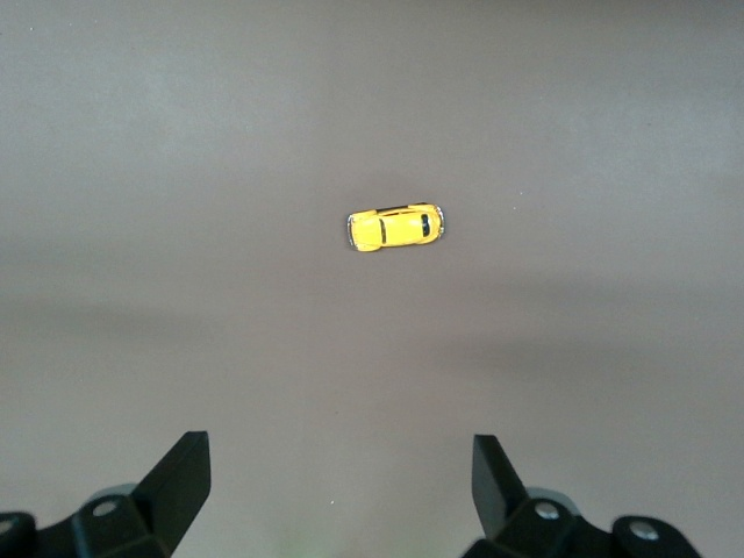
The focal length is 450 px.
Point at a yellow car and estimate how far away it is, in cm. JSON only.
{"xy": [416, 223], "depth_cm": 51.6}
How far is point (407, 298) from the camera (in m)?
0.572
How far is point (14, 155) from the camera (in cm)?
53.8
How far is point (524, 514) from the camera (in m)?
0.104
